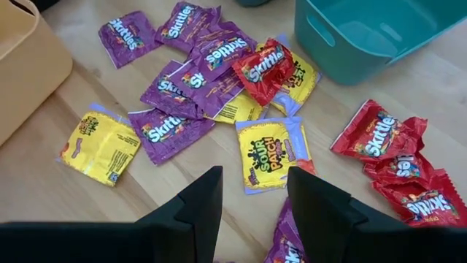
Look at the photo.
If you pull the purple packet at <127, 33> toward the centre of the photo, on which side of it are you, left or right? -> right
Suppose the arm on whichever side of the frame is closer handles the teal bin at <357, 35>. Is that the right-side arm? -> yes
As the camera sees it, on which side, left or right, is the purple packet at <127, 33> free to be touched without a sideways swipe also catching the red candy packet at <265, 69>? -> left
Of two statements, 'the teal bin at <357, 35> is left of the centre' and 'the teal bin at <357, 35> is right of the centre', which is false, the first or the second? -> the first
